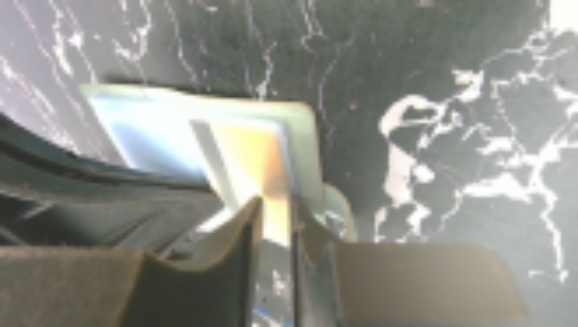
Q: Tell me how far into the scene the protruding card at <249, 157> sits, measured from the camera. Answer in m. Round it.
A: Somewhere near 0.14 meters.
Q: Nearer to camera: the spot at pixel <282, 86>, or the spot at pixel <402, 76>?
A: The spot at pixel <402, 76> is closest.
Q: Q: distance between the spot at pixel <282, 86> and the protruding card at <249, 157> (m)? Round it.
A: It comes to 0.04 meters.
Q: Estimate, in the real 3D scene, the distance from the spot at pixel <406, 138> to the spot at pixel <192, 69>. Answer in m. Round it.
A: Approximately 0.10 meters.
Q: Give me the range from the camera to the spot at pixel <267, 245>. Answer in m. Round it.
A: 0.21 meters, roughly.
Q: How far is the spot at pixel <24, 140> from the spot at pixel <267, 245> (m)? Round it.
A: Roughly 0.15 meters.
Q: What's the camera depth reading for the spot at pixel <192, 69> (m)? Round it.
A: The depth is 0.14 meters.
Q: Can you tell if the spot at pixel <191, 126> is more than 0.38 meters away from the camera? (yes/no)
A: no
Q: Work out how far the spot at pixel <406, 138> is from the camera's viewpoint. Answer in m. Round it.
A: That's 0.10 meters.
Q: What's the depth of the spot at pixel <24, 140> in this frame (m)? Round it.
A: Maybe 0.14 meters.
